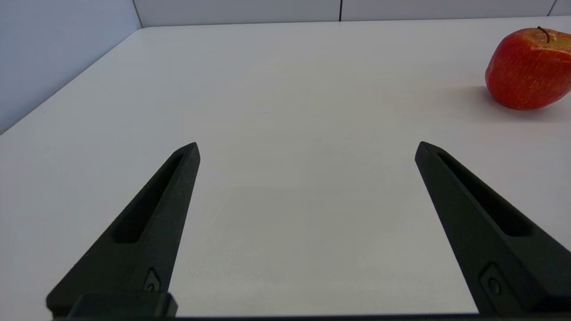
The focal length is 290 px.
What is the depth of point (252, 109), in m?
0.35
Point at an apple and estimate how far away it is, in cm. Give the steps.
Pixel: (529, 68)
Endpoints: (527, 28), (527, 109)
Size in the image = 109 − 28 = 81 px
Physical size ≈ 8.5 cm
Distance from the camera = focal length × physical size ÷ size in the image = 290 × 8.5 ÷ 81 = 30.4 cm
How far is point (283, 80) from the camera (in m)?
0.41
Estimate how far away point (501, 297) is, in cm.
7.6
